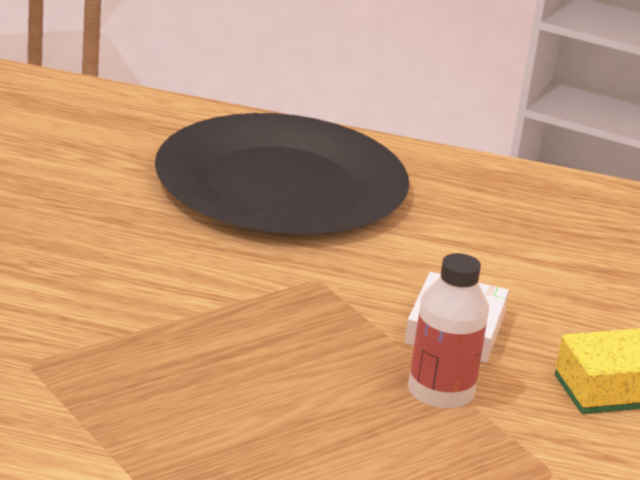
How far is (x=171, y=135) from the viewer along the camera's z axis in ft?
5.718

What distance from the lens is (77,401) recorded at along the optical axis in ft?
4.507

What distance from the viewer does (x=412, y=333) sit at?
1.483 metres

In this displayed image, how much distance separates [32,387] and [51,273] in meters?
0.170

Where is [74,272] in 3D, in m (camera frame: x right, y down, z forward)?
(-0.210, 0.028, 1.536)

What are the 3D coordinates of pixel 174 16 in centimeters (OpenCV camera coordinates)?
(-32.2, -49.4, 396.3)

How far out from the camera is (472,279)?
137.3cm

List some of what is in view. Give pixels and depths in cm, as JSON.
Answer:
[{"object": "plate", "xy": [282, 173], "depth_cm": 172.2}]

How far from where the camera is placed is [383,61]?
12.681 feet

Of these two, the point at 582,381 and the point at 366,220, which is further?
the point at 366,220

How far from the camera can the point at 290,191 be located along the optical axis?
5.552ft

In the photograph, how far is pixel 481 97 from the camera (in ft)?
12.321

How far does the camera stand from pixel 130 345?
1.447 meters

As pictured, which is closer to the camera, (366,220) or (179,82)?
(366,220)

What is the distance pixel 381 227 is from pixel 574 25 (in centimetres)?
163.0

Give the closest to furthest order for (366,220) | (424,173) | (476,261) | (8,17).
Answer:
(476,261), (366,220), (424,173), (8,17)

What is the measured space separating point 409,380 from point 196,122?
454 mm

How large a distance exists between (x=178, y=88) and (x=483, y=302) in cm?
232.5
